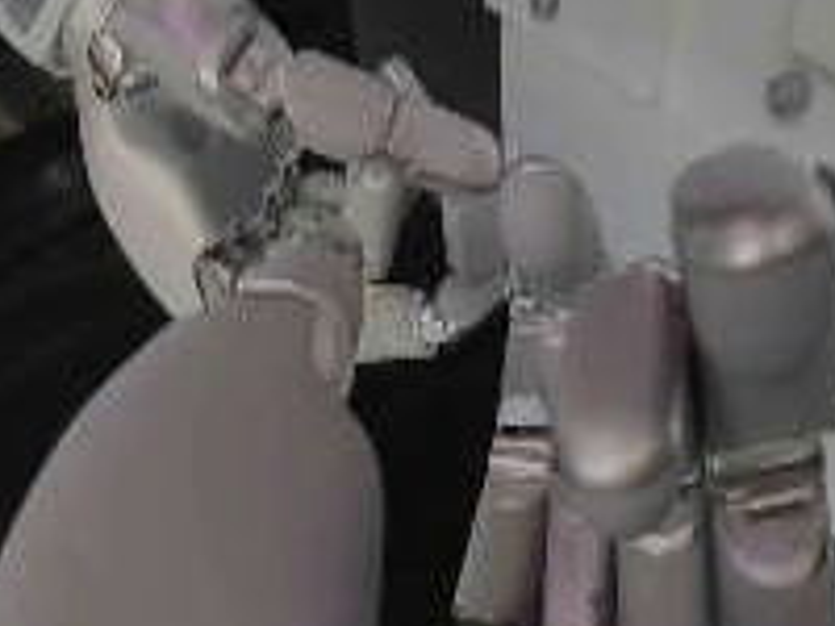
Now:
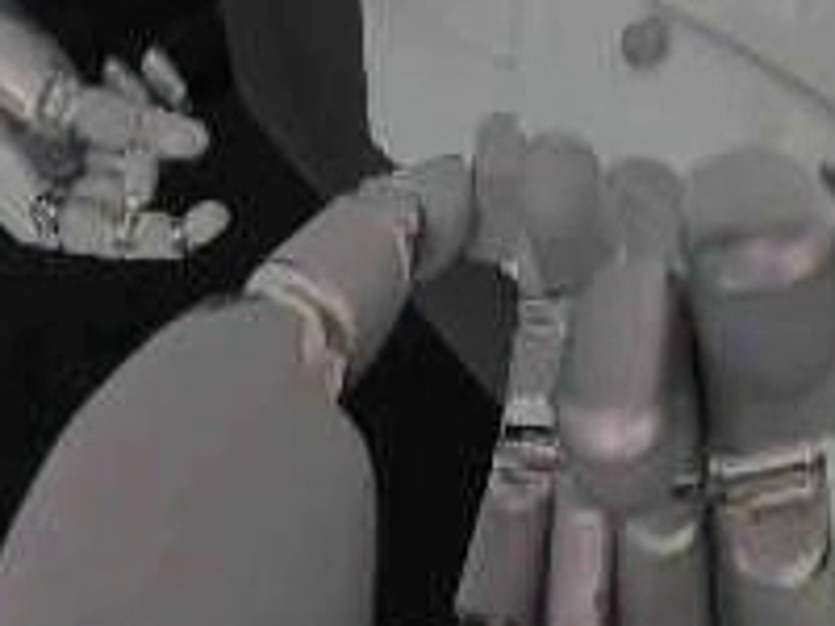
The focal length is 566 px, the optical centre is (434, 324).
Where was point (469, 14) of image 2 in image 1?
[615, 58]
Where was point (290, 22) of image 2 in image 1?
[426, 53]
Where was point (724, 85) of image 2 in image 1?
out of view
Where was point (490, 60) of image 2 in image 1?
[633, 103]
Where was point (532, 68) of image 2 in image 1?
[675, 114]
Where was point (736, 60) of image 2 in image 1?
out of view
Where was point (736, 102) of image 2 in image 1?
out of view
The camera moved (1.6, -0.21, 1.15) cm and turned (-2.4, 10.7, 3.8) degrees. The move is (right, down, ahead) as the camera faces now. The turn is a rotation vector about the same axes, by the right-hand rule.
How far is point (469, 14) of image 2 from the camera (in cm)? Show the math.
In image 1: (615, 58)
Lens distortion: too large to triangulate
Depth ≈ 25.9 cm
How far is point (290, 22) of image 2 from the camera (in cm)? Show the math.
In image 1: (426, 53)
Lens distortion: too large to triangulate
Depth ≈ 48.1 cm
